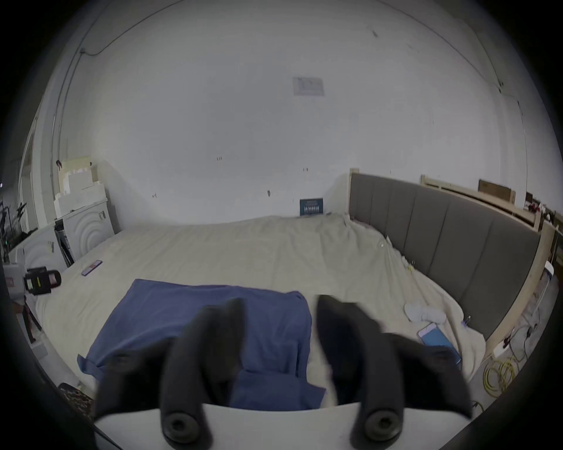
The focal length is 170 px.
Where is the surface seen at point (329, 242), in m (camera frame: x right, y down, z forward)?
(0.220, 0.077, 0.746)

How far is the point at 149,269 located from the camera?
0.57m

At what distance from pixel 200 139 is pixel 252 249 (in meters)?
0.91

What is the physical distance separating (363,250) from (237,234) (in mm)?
661

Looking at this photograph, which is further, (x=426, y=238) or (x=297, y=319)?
(x=426, y=238)

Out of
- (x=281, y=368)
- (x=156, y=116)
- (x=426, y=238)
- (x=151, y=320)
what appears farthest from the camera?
(x=156, y=116)

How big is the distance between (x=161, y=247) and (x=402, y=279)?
1.15 metres

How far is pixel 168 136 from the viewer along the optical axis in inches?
38.43

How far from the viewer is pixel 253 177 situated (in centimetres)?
114.7

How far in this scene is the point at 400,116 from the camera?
98.9 cm

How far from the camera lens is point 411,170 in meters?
1.16

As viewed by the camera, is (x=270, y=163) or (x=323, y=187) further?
(x=323, y=187)

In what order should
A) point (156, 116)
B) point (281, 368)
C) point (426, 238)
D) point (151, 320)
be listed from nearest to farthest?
point (281, 368) → point (151, 320) → point (426, 238) → point (156, 116)

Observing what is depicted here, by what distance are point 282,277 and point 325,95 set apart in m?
1.24

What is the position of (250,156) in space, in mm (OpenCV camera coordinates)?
(-218, -482, 1096)

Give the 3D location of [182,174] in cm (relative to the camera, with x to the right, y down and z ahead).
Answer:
(-76.0, -38.9, 109.7)

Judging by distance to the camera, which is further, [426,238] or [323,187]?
[323,187]

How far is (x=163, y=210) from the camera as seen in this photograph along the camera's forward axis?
118.0cm

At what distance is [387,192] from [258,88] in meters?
1.08

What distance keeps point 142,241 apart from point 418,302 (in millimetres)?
1440

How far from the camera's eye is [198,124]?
97.5 centimetres

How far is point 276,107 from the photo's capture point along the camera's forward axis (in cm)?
97.9

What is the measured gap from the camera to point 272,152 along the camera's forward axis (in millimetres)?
1095
